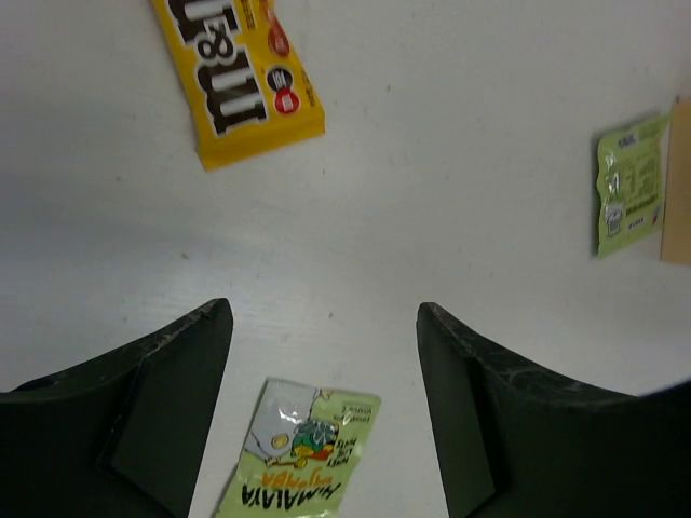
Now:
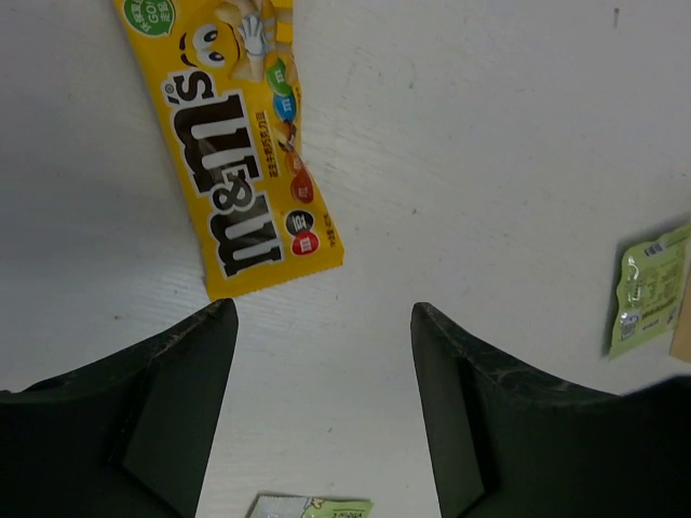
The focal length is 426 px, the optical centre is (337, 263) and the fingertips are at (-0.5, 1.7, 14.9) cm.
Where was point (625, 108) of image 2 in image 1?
out of view
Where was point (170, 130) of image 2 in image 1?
out of view
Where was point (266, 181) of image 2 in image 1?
[244, 35]
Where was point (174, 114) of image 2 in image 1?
out of view
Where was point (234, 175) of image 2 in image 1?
[215, 28]
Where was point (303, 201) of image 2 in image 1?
[281, 55]
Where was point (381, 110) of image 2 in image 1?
out of view
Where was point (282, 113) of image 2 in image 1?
out of view
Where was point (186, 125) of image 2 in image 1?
out of view
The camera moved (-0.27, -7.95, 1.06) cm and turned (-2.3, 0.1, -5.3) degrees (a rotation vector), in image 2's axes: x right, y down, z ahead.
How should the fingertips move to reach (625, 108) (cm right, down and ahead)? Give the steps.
In image 1: out of view, so can't triangulate
Depth ≈ 27.0 cm
Right of the camera ≈ 18.6 cm
Down from the camera ≈ -10.0 cm
From the fingertips = (right, down, depth) − fingertips = (18.6, -10.0, 27.0) − (-0.5, 1.7, 14.9) = (19.1, -11.7, 12.1) cm
Would the fingertips close on that exact spot? no
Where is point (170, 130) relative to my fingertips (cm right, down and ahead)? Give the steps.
In image 1: out of view, so can't triangulate
Depth ≈ 15.5 cm
Right of the camera = (x − centre x) × depth / focal length = (170 − 337) × 15.5 / 426 = -6.1 cm
Down from the camera = (y − centre y) × depth / focal length = (130 − 263) × 15.5 / 426 = -4.8 cm
From the fingertips = (right, down, depth) − fingertips = (-6.1, -4.8, 15.5) − (-0.5, 1.7, 14.9) = (-5.6, -6.5, 0.6) cm
Would the fingertips close on that exact spot? no
